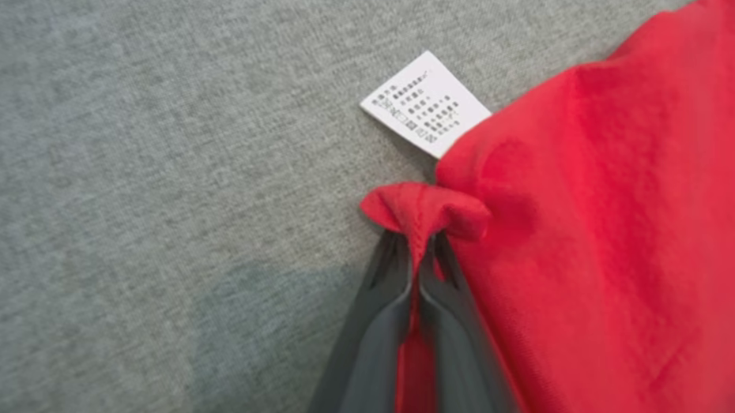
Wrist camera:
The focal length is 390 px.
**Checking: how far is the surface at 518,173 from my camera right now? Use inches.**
Around 4 in

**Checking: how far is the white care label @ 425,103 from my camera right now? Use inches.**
Around 4 in

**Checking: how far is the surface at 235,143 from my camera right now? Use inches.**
Around 4 in

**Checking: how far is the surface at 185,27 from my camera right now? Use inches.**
Around 4 in

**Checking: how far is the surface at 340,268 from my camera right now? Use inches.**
Around 4 in

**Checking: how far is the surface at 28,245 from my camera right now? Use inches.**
Around 3 in

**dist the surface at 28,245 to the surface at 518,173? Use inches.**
Around 4 in

